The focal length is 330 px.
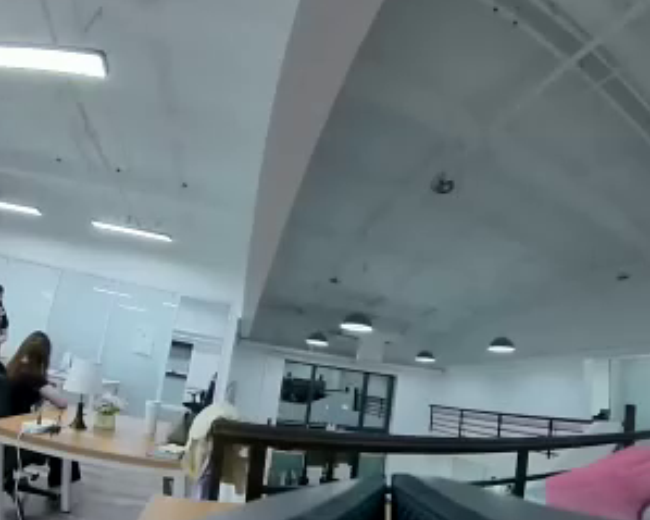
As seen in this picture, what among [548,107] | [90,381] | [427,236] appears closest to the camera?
[90,381]

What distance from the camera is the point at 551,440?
1355 millimetres

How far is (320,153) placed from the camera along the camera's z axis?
3.25 meters

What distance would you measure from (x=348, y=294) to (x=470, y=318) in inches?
94.36

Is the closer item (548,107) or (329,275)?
(548,107)

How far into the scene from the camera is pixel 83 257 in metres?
4.87

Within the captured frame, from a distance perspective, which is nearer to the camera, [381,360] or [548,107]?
[548,107]

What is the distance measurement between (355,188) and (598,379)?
499.5 centimetres

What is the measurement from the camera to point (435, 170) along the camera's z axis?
312.2 centimetres

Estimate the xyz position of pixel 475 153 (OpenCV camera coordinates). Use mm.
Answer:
(1344, -1021, 2805)

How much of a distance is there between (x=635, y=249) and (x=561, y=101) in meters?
2.73

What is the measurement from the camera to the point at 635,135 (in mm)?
2004

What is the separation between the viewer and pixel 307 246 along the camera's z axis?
490.7 cm

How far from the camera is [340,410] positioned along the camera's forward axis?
5.51 meters

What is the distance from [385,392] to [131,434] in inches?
194.44

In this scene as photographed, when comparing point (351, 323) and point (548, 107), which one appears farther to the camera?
point (351, 323)

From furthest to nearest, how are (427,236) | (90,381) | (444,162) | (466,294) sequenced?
(466,294)
(427,236)
(444,162)
(90,381)

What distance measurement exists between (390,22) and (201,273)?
14.913ft

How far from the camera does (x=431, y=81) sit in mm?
2299

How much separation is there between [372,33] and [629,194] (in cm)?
292.3

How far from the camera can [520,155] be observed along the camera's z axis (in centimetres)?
265.5

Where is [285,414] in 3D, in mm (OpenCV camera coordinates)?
(-765, 2748, 5508)

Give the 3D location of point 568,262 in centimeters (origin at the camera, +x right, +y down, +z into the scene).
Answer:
(337.0, -7.1, 384.6)
